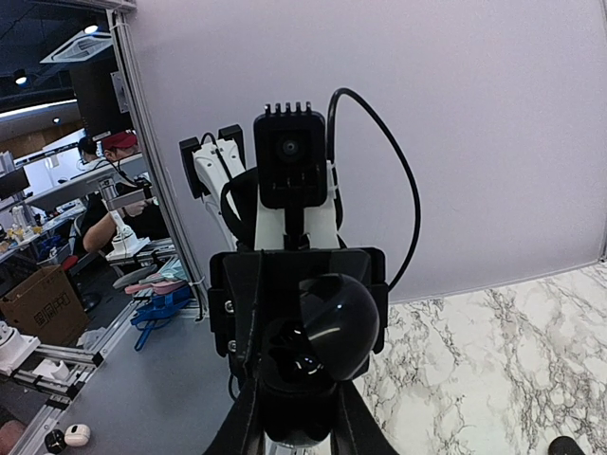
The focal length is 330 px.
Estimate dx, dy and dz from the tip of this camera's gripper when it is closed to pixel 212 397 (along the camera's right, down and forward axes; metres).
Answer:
(-0.142, 0.241, 0.400)

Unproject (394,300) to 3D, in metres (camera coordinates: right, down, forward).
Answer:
(0.214, 0.162, 0.677)

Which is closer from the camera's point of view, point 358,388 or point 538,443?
point 538,443

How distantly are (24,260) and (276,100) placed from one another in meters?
3.005

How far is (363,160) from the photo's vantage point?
0.586m

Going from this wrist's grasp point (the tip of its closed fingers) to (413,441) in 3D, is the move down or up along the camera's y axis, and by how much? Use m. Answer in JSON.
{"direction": "down", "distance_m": 0.229}

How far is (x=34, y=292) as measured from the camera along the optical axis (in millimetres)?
1888

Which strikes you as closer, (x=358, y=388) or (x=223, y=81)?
(x=358, y=388)

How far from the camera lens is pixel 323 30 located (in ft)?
1.644

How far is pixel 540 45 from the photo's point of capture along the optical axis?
437 millimetres

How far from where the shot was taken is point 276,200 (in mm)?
177

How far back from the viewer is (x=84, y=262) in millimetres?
2945

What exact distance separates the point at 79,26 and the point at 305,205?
163.48 inches

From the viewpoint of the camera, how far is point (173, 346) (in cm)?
64.5

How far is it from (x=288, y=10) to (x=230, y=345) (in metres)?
0.553

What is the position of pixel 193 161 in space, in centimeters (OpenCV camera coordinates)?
(-14.2, -8.8, 43.4)

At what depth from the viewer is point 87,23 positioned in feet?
8.706

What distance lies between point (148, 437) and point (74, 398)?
0.241 metres

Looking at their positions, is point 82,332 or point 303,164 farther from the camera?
point 82,332

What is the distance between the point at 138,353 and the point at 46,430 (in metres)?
0.282

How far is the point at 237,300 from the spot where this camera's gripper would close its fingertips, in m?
0.051

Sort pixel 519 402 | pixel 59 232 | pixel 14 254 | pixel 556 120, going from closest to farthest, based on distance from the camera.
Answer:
pixel 519 402 → pixel 556 120 → pixel 14 254 → pixel 59 232

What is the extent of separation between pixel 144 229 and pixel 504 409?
4.505ft

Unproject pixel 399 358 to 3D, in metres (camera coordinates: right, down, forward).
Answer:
(0.171, 0.219, 0.488)

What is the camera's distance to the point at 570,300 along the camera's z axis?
46.1 centimetres

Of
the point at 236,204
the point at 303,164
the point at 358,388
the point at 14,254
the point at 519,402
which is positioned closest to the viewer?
the point at 303,164

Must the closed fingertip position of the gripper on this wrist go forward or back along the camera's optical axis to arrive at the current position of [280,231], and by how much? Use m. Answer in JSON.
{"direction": "forward", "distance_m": 0.098}
